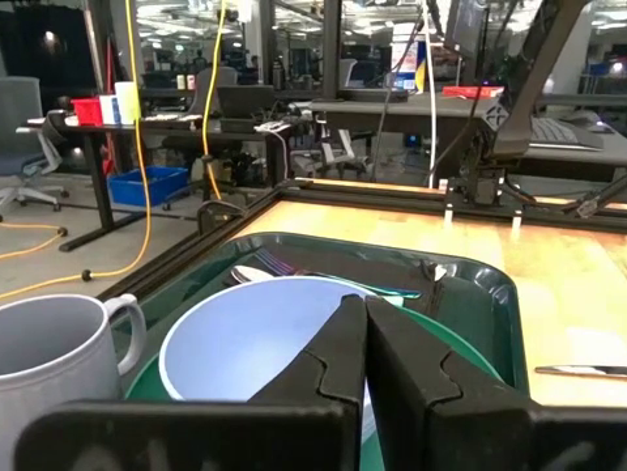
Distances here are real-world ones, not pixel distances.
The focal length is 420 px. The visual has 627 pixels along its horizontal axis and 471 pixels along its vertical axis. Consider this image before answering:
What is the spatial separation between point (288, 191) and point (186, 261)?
0.32 metres

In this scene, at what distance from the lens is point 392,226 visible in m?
0.67

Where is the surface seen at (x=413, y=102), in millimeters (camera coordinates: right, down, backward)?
(259, -344, -1096)

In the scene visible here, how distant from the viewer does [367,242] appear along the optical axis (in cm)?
61.6

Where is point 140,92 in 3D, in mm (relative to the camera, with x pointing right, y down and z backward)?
(-859, -710, -2099)

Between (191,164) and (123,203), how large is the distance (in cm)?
66.5

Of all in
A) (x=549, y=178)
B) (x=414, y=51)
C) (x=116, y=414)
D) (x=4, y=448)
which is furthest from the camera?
(x=414, y=51)

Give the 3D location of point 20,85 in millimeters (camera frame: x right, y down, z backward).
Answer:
(-1952, -995, -2807)

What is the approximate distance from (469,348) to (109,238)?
2.61 m

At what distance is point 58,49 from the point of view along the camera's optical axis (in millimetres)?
3556

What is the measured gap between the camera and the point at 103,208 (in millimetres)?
2634

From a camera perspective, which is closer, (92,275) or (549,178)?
(549,178)

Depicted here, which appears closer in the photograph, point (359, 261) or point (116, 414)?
point (116, 414)

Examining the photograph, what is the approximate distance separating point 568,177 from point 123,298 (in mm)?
901

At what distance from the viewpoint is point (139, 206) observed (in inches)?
112.62

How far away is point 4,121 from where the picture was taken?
2.82 metres

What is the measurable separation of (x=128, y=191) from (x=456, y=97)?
92.25 inches

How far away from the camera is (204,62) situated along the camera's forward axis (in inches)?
140.71

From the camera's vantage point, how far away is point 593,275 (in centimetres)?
52.0

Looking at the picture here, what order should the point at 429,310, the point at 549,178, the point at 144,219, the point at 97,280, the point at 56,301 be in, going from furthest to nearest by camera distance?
the point at 144,219 → the point at 97,280 → the point at 549,178 → the point at 429,310 → the point at 56,301

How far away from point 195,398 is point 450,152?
2.802 ft

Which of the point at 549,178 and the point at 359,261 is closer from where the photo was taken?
the point at 359,261

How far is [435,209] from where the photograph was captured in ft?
2.39
